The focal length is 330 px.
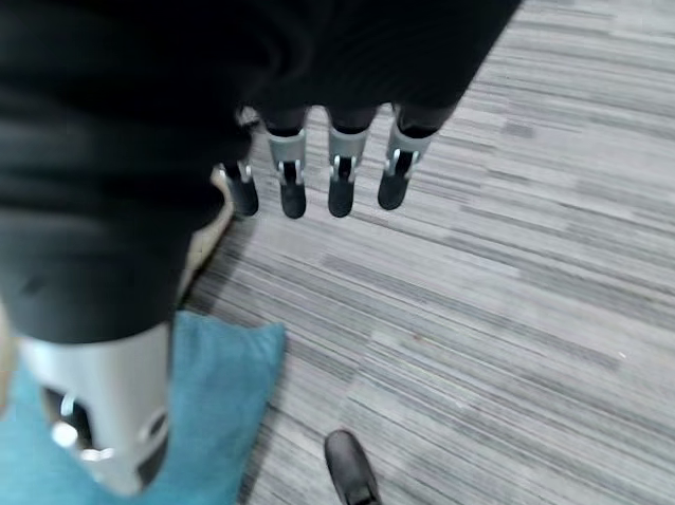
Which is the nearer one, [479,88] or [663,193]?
[663,193]

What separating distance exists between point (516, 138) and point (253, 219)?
0.621 m

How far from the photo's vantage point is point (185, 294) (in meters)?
0.752

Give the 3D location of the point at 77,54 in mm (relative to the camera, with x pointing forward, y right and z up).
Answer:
(42, -33, 25)

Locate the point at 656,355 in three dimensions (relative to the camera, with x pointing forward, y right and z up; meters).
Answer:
(0.533, 0.497, -0.162)

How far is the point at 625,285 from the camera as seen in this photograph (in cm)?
58.5

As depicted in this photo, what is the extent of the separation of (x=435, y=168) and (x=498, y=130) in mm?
164

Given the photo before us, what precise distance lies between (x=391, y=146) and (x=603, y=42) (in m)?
1.039

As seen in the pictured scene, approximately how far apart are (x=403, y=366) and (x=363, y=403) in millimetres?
96

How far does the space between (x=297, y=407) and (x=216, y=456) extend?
15.5cm

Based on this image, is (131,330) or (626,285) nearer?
(131,330)

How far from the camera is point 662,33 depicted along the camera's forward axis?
0.817m

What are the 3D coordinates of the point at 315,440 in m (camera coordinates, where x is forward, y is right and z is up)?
(0.558, -0.037, -0.322)

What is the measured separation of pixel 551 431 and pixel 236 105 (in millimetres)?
643

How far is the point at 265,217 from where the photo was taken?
81.4 cm

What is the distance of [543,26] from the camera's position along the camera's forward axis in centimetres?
90.7

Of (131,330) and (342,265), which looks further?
(342,265)

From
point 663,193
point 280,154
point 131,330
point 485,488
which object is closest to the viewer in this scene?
point 131,330

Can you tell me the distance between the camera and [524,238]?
0.656 m

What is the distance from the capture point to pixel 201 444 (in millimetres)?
466

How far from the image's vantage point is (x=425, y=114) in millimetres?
95

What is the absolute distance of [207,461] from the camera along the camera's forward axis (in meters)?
0.470

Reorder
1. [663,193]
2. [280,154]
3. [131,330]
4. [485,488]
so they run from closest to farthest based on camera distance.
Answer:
[131,330]
[280,154]
[485,488]
[663,193]
